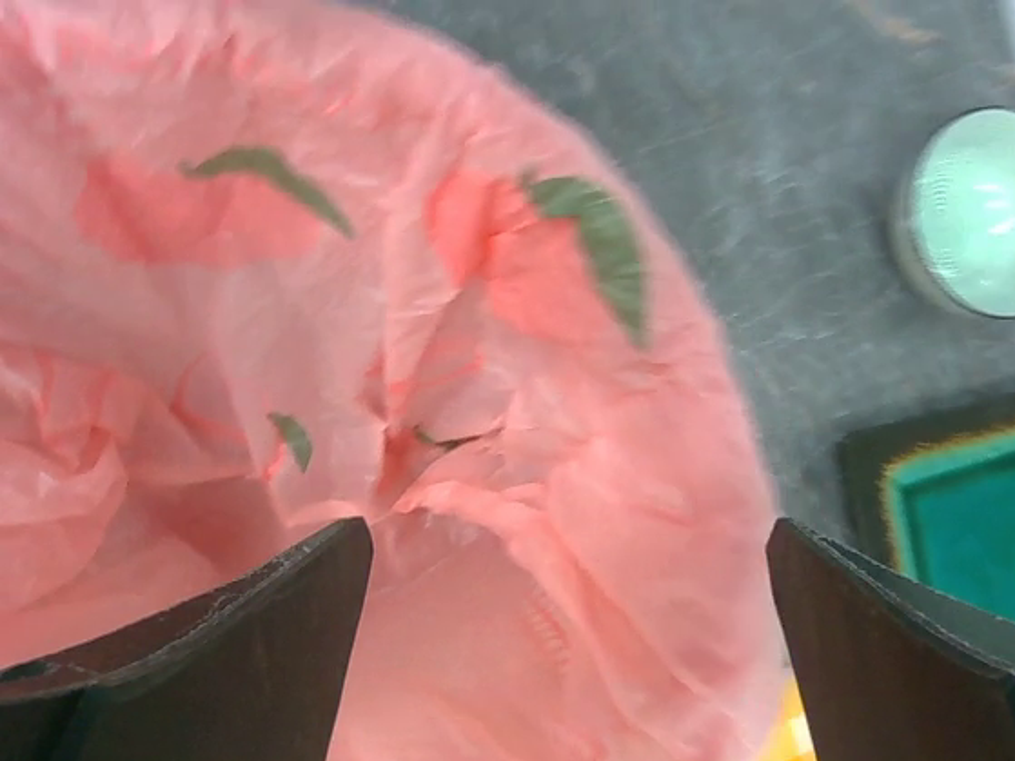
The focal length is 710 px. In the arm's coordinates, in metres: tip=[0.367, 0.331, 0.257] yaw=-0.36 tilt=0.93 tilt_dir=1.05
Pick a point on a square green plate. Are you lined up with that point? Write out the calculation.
Square green plate: pixel (1014, 500)
Where the gripper would land if lowered vertically: (489, 504)
Error right in the image ≈ 0.321 m
Error up in the image ≈ -0.004 m
Image right, in the arm's axes = (cos(yaw), sin(yaw)) = (cos(-0.36), sin(-0.36)) = (0.936, -0.352)
Image up, in the arm's axes = (-sin(yaw), cos(yaw)) = (0.352, 0.936)
Move = error right * image right + error up * image up = 0.321 * (0.936, -0.352) + (-0.004) * (0.352, 0.936) = (0.299, -0.117) m
Target = tip + move = (0.367, 0.331) + (0.299, -0.117) = (0.666, 0.214) m
Length of the move = sqrt(0.299^2 + (-0.117)^2) = 0.321 m
Lined up (within 0.02 m)? 0.321 >= 0.02, so no
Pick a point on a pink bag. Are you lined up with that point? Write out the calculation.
Pink bag: pixel (320, 280)
Where the gripper would land if lowered vertically: (489, 504)
Error right in the image ≈ -0.064 m
Error up in the image ≈ 0.080 m
Image right, in the arm's axes = (cos(yaw), sin(yaw)) = (cos(-0.36), sin(-0.36)) = (0.936, -0.352)
Image up, in the arm's axes = (-sin(yaw), cos(yaw)) = (0.352, 0.936)
Move = error right * image right + error up * image up = -0.064 * (0.936, -0.352) + 0.080 * (0.352, 0.936) = (-0.032, 0.097) m
Target = tip + move = (0.367, 0.331) + (-0.032, 0.097) = (0.335, 0.428) m
Length of the move = sqrt((-0.032)^2 + 0.097^2) = 0.102 m
Lined up (within 0.02 m)? 0.102 >= 0.02, so no
